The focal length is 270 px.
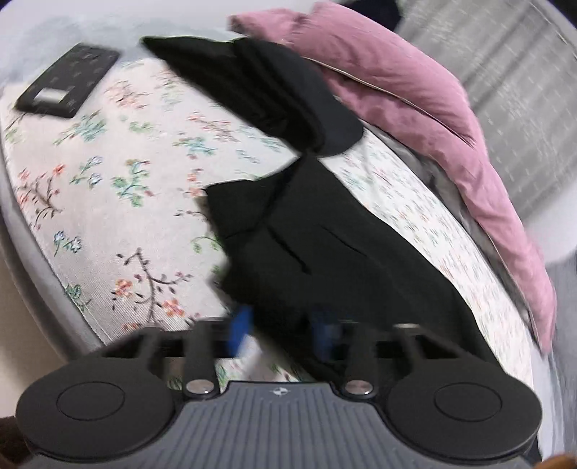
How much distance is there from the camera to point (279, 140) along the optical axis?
0.299 m

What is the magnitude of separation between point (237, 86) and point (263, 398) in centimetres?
30.7

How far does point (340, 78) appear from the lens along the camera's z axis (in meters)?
0.624

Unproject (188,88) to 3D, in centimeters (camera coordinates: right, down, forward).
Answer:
(-10.8, -18.7, 26.5)

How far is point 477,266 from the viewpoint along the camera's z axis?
0.556 meters

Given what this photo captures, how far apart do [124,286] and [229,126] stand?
211 millimetres

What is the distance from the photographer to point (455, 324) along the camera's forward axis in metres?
0.253

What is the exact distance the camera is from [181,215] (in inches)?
6.75

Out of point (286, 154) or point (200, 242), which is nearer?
point (200, 242)

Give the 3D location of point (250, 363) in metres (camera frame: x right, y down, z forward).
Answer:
(-0.016, 0.065, 0.140)

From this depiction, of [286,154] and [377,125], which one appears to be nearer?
[286,154]

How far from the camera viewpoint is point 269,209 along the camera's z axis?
0.203m

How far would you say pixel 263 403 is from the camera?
0.179 ft

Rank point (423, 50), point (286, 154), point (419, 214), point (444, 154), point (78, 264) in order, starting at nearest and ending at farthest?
point (78, 264) < point (286, 154) < point (419, 214) < point (444, 154) < point (423, 50)

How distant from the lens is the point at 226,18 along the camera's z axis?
0.582m

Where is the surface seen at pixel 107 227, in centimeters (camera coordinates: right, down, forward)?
(-10.2, -1.1, 13.6)

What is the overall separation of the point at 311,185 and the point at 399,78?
1.994 feet

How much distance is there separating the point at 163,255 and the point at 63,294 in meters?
0.064

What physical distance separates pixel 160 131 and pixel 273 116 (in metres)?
0.133

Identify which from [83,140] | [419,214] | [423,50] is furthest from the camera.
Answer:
[423,50]

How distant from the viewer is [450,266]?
16.40 inches

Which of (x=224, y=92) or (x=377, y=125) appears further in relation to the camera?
(x=377, y=125)

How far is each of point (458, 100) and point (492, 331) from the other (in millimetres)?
654
